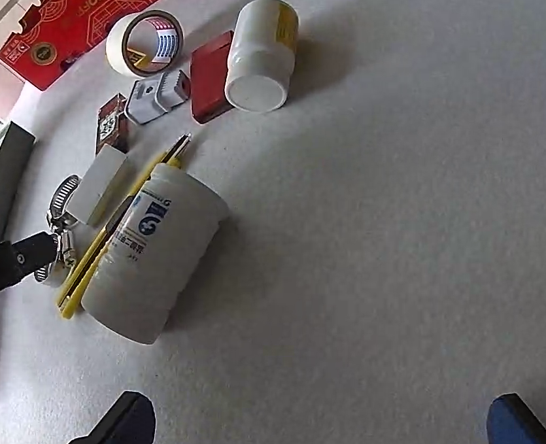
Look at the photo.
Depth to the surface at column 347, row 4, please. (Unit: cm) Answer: 22.7 centimeters
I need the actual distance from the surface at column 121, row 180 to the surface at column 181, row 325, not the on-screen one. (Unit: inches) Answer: 4.5 inches
